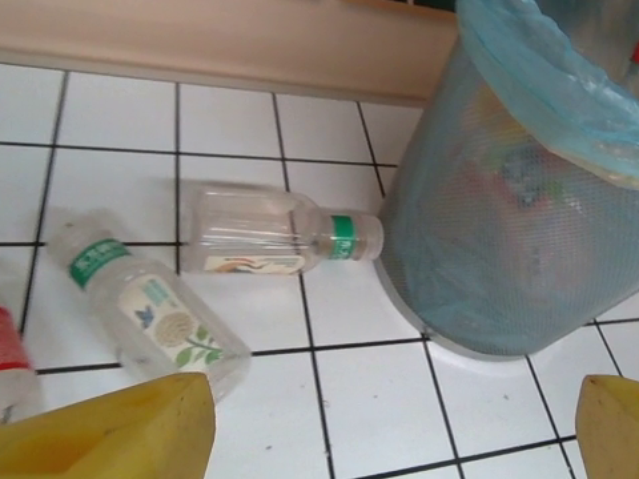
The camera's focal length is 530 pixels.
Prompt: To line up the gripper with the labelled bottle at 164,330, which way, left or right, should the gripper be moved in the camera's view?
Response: left

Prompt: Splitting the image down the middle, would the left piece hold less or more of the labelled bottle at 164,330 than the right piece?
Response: more

